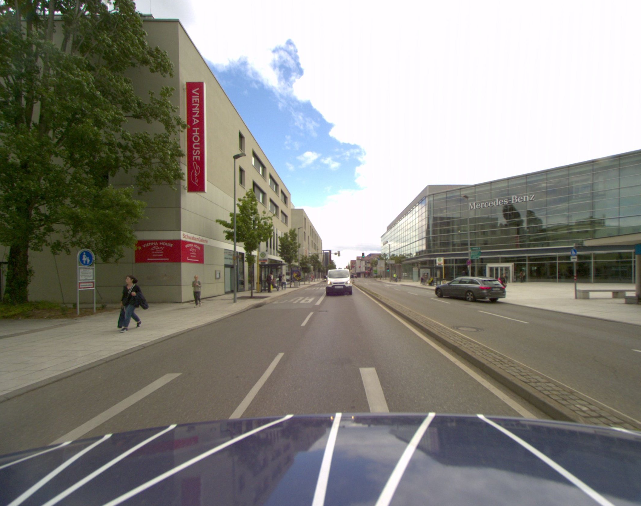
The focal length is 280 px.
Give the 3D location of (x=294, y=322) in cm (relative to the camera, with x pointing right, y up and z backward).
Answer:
(-100, -251, -979)

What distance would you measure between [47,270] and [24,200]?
7.52m

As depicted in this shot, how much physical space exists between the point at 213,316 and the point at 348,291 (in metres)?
11.2

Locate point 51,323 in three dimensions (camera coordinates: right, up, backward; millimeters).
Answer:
(-9586, -2527, -10213)

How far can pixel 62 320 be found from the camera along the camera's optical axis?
1058 centimetres

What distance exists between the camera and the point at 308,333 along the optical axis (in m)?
7.76

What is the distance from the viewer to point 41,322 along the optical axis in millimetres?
10336

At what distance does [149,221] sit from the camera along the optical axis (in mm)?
15319

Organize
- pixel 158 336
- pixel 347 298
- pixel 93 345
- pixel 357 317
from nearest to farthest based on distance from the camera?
pixel 93 345
pixel 158 336
pixel 357 317
pixel 347 298

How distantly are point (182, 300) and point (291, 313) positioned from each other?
6845 mm

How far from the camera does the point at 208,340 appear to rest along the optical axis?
7.52 meters

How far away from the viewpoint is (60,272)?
15426 millimetres

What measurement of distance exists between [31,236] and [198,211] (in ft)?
24.8

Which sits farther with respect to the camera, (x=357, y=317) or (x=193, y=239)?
(x=193, y=239)

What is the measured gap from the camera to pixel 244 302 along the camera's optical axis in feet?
52.5

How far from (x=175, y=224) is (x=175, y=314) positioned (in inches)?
206

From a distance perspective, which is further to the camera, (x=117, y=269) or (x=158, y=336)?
(x=117, y=269)

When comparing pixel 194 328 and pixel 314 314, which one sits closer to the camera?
pixel 194 328

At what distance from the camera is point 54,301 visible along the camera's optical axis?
1528 cm

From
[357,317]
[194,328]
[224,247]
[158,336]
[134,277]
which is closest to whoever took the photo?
[158,336]

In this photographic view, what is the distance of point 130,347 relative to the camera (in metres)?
6.82

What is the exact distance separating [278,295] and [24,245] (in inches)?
502

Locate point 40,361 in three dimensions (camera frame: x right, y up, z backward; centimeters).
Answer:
(-579, -225, -586)
